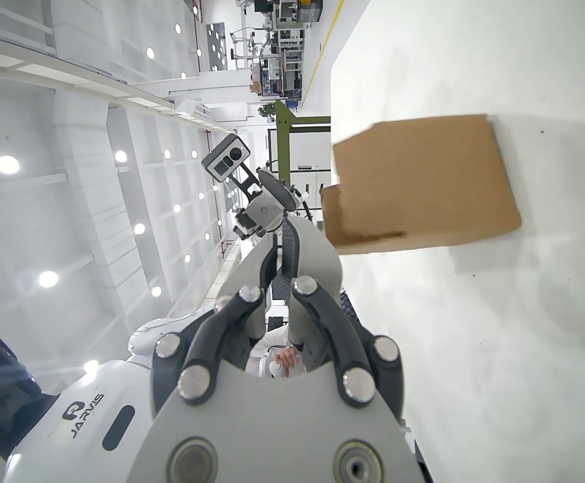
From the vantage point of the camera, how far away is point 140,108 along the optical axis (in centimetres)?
449.4

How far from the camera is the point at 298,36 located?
3676 mm

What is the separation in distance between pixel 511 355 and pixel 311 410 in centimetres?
17.6

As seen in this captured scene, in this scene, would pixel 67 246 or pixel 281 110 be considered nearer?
pixel 281 110

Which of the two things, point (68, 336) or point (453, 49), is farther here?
point (68, 336)

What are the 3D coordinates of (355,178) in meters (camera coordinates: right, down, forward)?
(0.049, -0.039, 0.158)

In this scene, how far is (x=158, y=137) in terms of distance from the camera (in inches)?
197.13

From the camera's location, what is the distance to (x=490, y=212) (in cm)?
13.3

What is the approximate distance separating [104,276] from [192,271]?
2256mm

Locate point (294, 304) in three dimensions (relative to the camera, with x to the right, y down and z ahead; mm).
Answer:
(3, 29, 88)

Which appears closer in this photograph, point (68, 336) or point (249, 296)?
point (249, 296)

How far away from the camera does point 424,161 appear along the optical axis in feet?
0.476

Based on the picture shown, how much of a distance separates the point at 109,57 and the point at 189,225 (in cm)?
386.8

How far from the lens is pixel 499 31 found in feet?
0.405

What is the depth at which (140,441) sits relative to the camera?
314 millimetres

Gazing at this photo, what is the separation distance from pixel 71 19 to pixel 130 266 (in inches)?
168.04

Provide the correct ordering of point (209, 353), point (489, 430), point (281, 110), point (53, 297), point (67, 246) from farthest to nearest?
point (67, 246), point (53, 297), point (281, 110), point (489, 430), point (209, 353)

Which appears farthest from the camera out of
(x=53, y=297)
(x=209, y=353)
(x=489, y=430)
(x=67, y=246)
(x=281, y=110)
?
(x=67, y=246)

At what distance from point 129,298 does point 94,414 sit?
4800 millimetres

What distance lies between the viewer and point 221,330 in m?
0.071

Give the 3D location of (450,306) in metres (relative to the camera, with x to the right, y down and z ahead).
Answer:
(0.156, 0.071, 0.199)

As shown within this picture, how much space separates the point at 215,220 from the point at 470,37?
7.550 meters

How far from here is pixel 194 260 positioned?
241.75 inches
